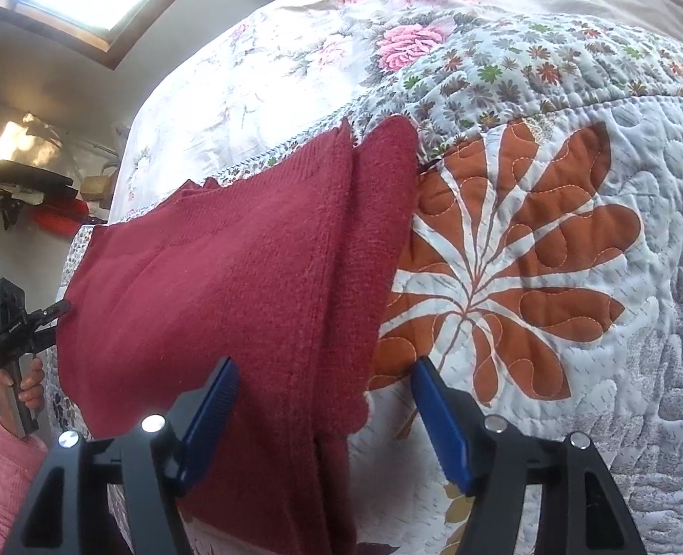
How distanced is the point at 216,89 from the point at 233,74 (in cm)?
8.0

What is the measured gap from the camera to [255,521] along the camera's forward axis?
0.111m

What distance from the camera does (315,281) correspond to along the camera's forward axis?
12.3 centimetres

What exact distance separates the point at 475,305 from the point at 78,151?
3199 mm

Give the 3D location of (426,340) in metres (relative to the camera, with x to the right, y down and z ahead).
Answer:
(0.036, 0.026, 0.127)

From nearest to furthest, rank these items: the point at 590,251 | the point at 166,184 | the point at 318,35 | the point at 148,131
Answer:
the point at 590,251 < the point at 318,35 < the point at 166,184 < the point at 148,131

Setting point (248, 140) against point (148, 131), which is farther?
point (148, 131)

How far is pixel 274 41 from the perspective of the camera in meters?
0.627

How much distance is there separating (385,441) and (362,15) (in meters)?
0.711

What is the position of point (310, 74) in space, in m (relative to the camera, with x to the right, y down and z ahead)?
(-0.055, -0.400, 0.524)

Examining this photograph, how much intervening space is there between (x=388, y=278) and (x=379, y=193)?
0.043 metres

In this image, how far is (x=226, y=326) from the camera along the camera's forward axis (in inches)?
5.22

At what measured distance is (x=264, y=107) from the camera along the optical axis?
56.2 cm

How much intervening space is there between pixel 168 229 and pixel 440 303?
0.299 meters

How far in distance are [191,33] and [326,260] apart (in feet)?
6.647

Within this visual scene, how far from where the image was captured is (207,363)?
132 mm

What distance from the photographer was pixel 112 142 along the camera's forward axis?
2.094m

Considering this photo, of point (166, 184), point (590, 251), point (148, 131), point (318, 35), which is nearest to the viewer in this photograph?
point (590, 251)

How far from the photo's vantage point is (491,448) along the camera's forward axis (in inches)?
2.62

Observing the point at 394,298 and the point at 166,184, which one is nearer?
the point at 394,298

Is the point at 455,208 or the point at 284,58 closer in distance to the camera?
the point at 455,208

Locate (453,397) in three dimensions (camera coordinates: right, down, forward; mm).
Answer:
(36, 38, 91)

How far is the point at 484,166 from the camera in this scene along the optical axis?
13.4 centimetres
